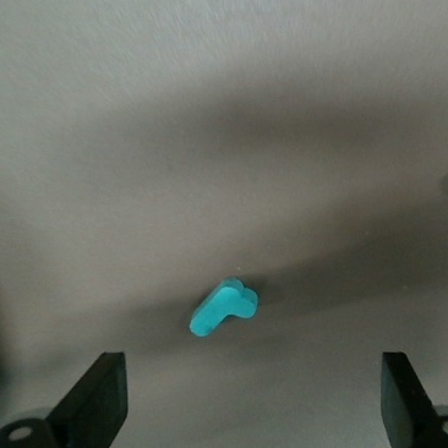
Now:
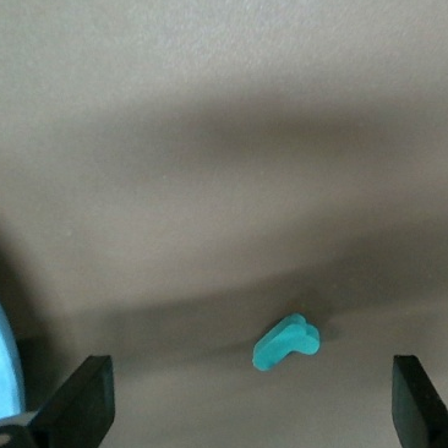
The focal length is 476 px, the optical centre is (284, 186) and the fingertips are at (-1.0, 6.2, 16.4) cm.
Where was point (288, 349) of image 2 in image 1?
[225, 313]
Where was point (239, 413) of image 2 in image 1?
[183, 381]
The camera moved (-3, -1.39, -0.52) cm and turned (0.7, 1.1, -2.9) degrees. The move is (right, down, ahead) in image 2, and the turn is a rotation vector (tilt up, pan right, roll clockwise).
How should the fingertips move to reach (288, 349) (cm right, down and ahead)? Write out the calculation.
In image 1: (225, 313)
Lens distortion: small
Corrected for the turn = (225, 313) rotated by (-0.7, -1.1, 2.9) degrees = (209, 316)
Shift in x = 209 - 288 = -79 px
Pixels from centre = 209 - 284 = -75 px
Depth = (focal length * move right - pixels from centre * move ahead) / shift = (476 * (-3) - (-75) * (-0.52)) / (-79) = (-1428 - 39) / (-79) = -1467 / (-79) = 18.6 cm
Right of the camera = (x - centre x) * depth / focal length = (288 - 284) * 18.6 / 476 = 0.2 cm
Down from the camera = (y - centre y) * depth / focal length = (349 - 186) * 18.6 / 476 = 6.4 cm
From the fingertips = (right, down, depth) - fingertips = (0.2, 6.4, 18.6) - (-1.0, 6.2, 16.4) = (1.2, 0.2, 2.2) cm
Would the fingertips close on that exact spot? no
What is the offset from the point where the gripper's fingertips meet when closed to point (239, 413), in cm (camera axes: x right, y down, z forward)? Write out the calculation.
In image 1: (183, 381)
Lens distortion: small
Corrected for the turn = (183, 381) rotated by (-0.7, -1.1, 2.9) degrees = (163, 383)
Shift in x = 163 - 239 = -76 px
Pixels from centre = 163 - 284 = -121 px
Depth = (focal length * move right - pixels from centre * move ahead) / shift = (476 * (-3) - (-121) * (-0.52)) / (-76) = (-1428 - 62.92) / (-76) = -1490.92 / (-76) = 19.6 cm
Right of the camera = (x - centre x) * depth / focal length = (239 - 284) * 19.6 / 476 = -1.9 cm
Down from the camera = (y - centre y) * depth / focal length = (413 - 186) * 19.6 / 476 = 9.3 cm
From the fingertips = (right, down, depth) - fingertips = (-1.9, 9.3, 19.6) - (-1.0, 6.2, 16.4) = (-0.9, 3.1, 3.2) cm
Would the fingertips close on that exact spot? no
